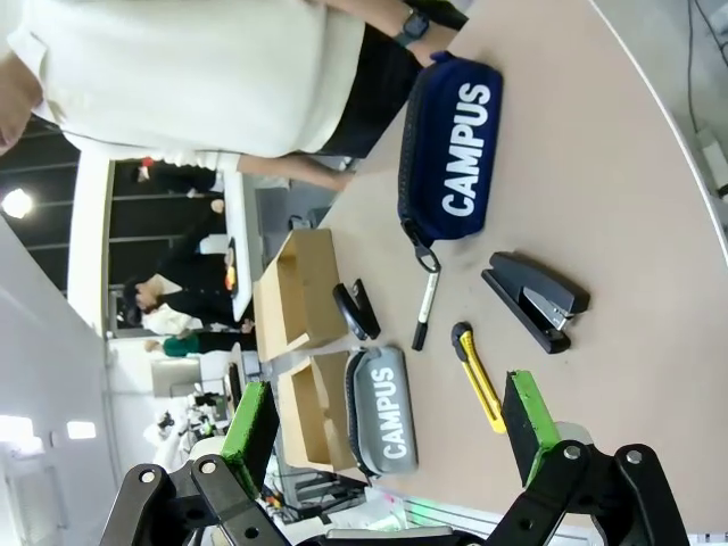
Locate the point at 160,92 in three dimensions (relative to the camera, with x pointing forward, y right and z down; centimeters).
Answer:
(58.9, -34.3, -31.9)

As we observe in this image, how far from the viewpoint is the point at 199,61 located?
0.56 metres

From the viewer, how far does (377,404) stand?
650 millimetres

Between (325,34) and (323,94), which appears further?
(323,94)

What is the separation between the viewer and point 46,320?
3.14 metres

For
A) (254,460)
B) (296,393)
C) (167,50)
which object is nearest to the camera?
(254,460)

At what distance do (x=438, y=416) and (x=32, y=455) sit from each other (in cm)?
331.4

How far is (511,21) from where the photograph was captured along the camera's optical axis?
38.0cm

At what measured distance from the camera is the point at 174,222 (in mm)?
6375

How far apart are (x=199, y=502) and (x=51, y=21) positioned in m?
0.75

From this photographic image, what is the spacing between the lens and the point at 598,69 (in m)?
0.30

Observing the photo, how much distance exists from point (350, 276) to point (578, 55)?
0.60 m

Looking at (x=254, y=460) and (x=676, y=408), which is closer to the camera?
(x=254, y=460)

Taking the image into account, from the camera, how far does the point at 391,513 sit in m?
0.98

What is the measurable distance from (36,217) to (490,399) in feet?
23.08

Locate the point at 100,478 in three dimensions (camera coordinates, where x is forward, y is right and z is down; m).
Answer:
(3.697, -3.031, 2.259)

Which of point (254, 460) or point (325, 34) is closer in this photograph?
point (254, 460)

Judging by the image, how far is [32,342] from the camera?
2.72m

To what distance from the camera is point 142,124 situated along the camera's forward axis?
64.4 cm

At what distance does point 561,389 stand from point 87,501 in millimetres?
4504

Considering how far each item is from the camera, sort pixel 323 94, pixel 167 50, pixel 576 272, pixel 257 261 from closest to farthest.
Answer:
pixel 576 272, pixel 167 50, pixel 323 94, pixel 257 261

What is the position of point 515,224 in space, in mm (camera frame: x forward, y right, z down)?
(422, 163, -61)

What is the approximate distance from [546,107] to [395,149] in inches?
12.15
